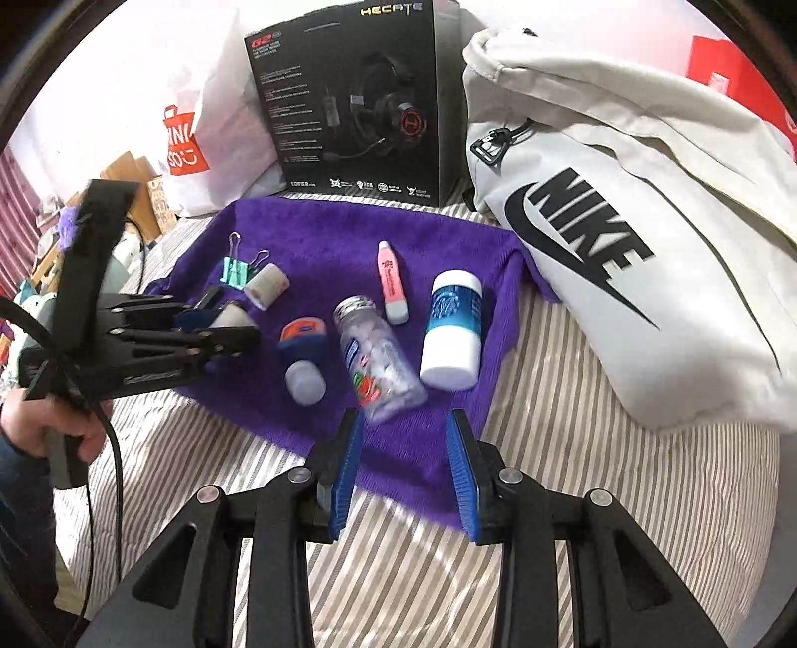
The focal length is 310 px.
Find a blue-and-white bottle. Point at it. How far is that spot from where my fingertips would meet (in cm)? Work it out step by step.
Where the fingertips would meet: at (407, 423), depth ≈ 12.9 cm
Blue-and-white bottle: at (451, 328), depth ≈ 18.1 cm
Forward = object depth − fingertip depth = 18.1 − 12.9 = 5.2 cm
Right of the fingertips ≈ 2.6 cm
Down from the fingertips ≈ -4.3 cm
Straight-line distance = √(forward² + right² + down²) = √(5.2² + 2.6² + (-4.3)²) = 7.2 cm
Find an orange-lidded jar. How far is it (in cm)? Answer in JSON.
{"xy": [301, 343], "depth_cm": 19.7}
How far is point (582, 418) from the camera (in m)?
0.181
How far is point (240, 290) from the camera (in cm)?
26.3
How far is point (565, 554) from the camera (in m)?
0.133
